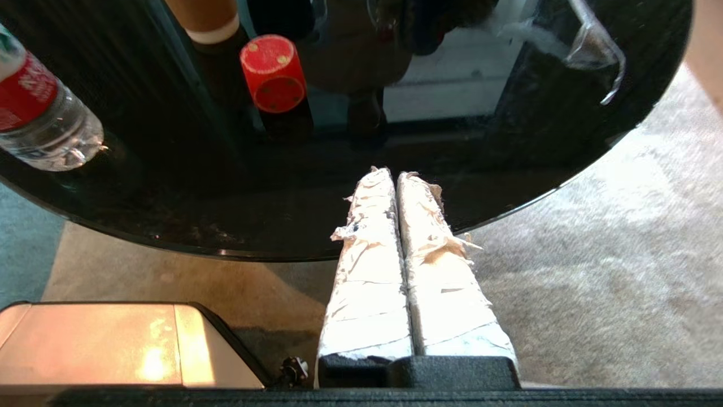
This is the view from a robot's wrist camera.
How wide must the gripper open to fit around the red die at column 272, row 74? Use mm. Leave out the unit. 47
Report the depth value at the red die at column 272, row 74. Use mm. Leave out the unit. 292
